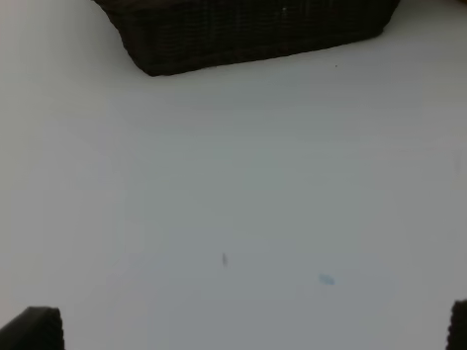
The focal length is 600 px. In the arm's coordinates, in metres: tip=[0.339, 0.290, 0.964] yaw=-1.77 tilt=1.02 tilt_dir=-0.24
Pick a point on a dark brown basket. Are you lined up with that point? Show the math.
Dark brown basket: at (253, 22)
Going straight down, the gripper lands: below the image
Error right in the image ≈ 0.024 m
Error up in the image ≈ 0.341 m
Image right, in the arm's axes = (cos(yaw), sin(yaw)) = (cos(-1.77), sin(-1.77)) = (-0.198, -0.980)
Image up, in the arm's axes = (-sin(yaw), cos(yaw)) = (0.980, -0.198)
Move = error right * image right + error up * image up = 0.024 * (-0.198, -0.980) + 0.341 * (0.980, -0.198) = (0.329, -0.091) m
New position = tip + move = (0.339, 0.290) + (0.329, -0.091) = (0.668, 0.199) m
Length of the move = sqrt(0.329^2 + (-0.091)^2) = 0.341 m
Lined up (within 0.02 m)? 0.341 >= 0.02, so no
